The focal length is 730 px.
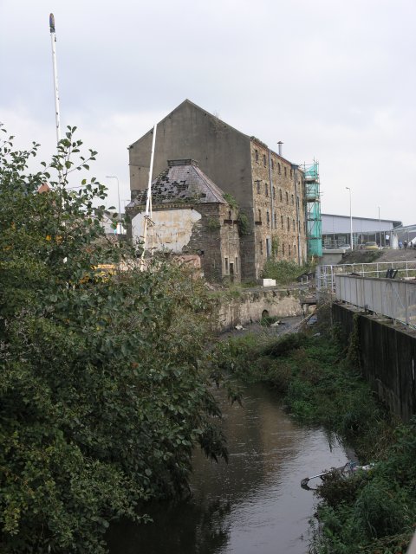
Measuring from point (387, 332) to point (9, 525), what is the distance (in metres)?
10.0

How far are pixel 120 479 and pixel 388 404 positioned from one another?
8.62 metres

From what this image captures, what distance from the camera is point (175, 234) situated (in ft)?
149

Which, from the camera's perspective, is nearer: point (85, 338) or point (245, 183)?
point (85, 338)

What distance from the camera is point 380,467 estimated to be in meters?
10.6

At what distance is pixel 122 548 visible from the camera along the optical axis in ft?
34.9

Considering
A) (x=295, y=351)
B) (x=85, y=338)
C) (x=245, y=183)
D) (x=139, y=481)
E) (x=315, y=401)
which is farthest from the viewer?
(x=245, y=183)

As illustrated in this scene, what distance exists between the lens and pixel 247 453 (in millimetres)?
15422

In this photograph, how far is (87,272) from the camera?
8664mm

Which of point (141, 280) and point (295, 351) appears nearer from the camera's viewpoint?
point (141, 280)

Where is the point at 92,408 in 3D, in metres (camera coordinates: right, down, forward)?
(-1.34, 1.52, 8.39)

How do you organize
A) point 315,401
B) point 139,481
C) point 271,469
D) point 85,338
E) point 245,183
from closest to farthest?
1. point 85,338
2. point 139,481
3. point 271,469
4. point 315,401
5. point 245,183

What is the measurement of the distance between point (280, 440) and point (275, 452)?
101cm

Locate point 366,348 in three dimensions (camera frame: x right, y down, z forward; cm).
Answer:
(418, 189, 1916)

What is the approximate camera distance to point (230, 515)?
11.9 m

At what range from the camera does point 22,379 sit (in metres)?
7.31

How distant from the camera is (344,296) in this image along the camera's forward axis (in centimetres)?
2697

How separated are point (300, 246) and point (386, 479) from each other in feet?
188

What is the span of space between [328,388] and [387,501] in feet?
35.8

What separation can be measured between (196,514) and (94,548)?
4.19 m

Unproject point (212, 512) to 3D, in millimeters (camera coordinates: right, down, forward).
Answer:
(79, 3905, 12039)

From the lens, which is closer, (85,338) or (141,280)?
(85,338)

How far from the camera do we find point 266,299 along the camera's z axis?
44500 mm
